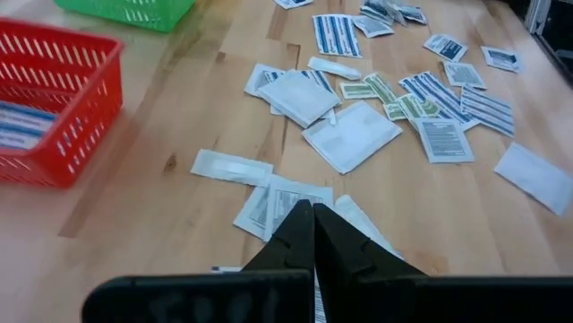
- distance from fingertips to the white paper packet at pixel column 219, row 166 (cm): 13.5
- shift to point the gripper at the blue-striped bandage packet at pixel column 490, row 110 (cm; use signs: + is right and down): 21.3, -0.2
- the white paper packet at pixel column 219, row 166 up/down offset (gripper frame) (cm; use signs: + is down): 2.4
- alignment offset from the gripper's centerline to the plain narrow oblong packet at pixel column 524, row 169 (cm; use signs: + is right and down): 21.4, 4.3
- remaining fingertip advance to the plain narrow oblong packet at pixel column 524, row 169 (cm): 16.0
